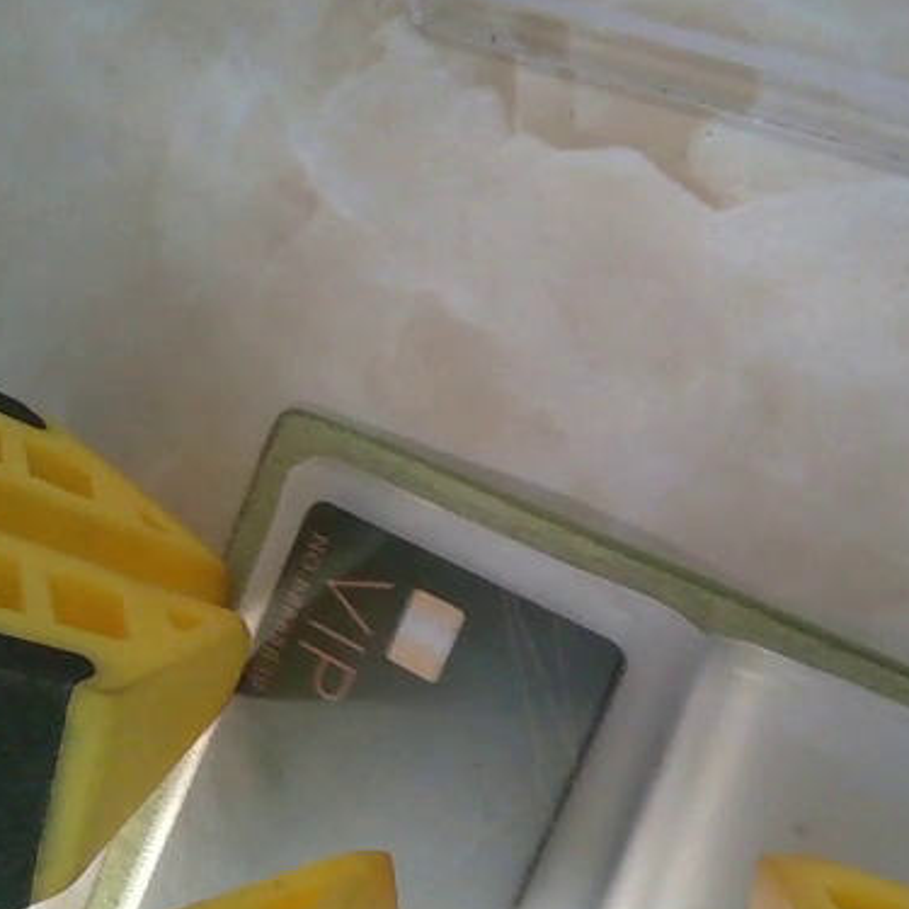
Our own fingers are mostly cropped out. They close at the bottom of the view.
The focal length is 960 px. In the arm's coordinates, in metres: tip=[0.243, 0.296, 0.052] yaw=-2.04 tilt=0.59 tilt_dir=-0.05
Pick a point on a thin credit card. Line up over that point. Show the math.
Thin credit card: at (415, 711)
Going straight down, the gripper lands at: (640, 832)
Gap right in the picture ≈ -0.035 m
Gap up in the picture ≈ 0.014 m
Picture right, in the arm's axes = (cos(yaw), sin(yaw)) = (cos(-2.04), sin(-2.04)) = (-0.452, -0.892)
Picture up, in the arm's axes = (-sin(yaw), cos(yaw)) = (0.892, -0.452)
Move = gap right * picture right + gap up * picture up = -0.035 * (-0.452, -0.892) + 0.014 * (0.892, -0.452) = (0.028, 0.025) m
New position = tip + move = (0.243, 0.296) + (0.028, 0.025) = (0.271, 0.321) m
Distance to move = sqrt(0.028^2 + 0.025^2) = 0.038 m
Lined up before the move (within 0.02 m)? 0.038 >= 0.02, so no
